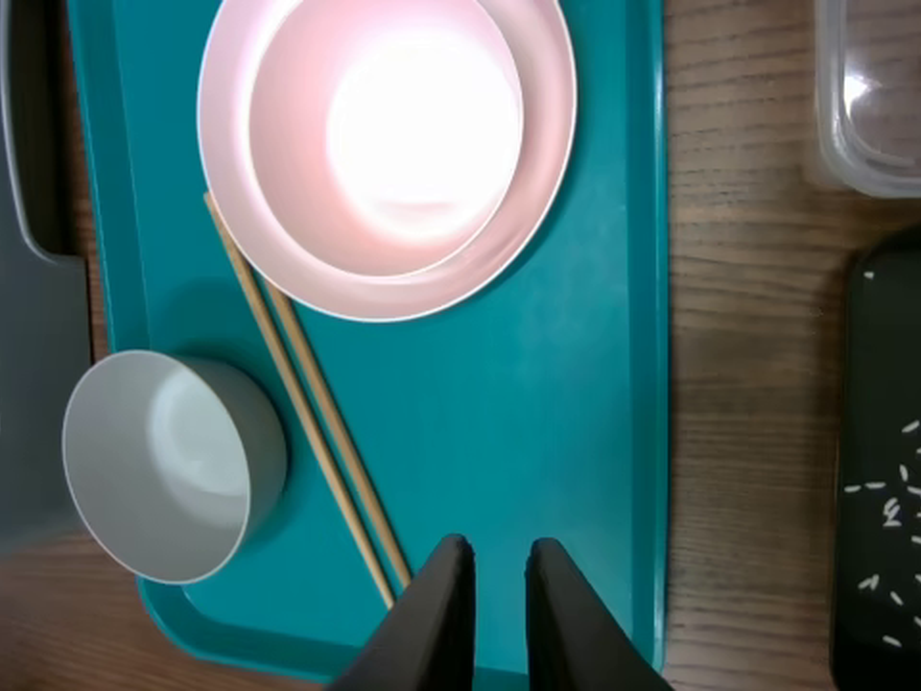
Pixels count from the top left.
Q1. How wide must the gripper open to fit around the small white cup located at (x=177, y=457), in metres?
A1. 0.117

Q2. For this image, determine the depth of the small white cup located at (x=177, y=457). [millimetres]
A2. 361

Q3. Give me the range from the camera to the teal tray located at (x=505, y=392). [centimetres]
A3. 30.0

